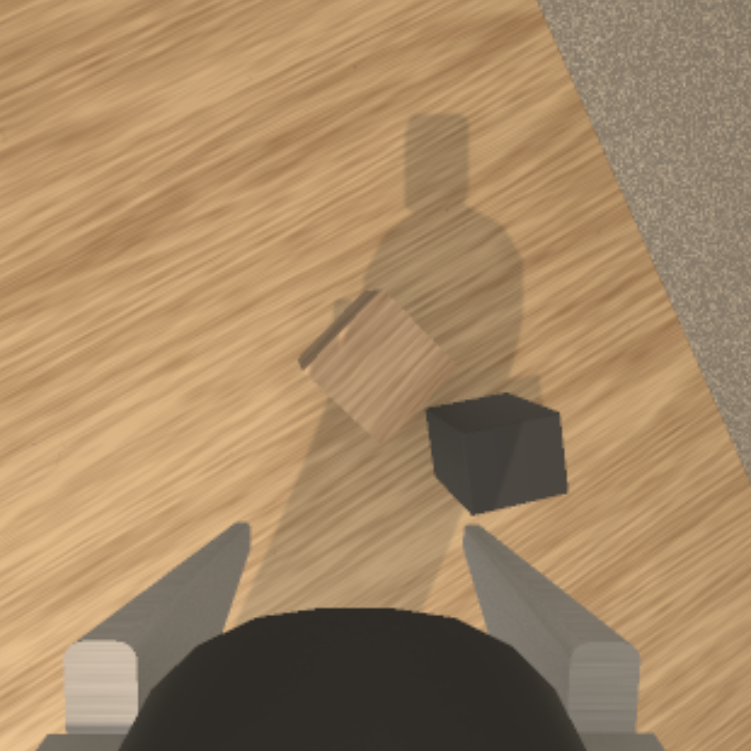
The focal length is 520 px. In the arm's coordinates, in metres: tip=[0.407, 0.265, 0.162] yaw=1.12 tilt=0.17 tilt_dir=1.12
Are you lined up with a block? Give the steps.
Block: at (376, 364)
Going straight down, the gripper lands at: (312, 414)
Gap right in the image ≈ 0.028 m
Gap up in the image ≈ 0.037 m
Image right, in the arm's axes = (cos(yaw), sin(yaw)) = (cos(1.12), sin(1.12)) = (0.436, 0.900)
Image up, in the arm's axes = (-sin(yaw), cos(yaw)) = (-0.900, 0.436)
Move = gap right × image right + gap up × image up = 0.028 × (0.436, 0.900) + 0.037 × (-0.900, 0.436) = (-0.021, 0.041) m
Goal = tip + move = (0.407, 0.265) + (-0.021, 0.041) = (0.386, 0.306) m
Distance to move = √((-0.021)² + 0.041²) = 0.046 m
Lined up (within 0.02 m)? 0.046 ≥ 0.02, so no
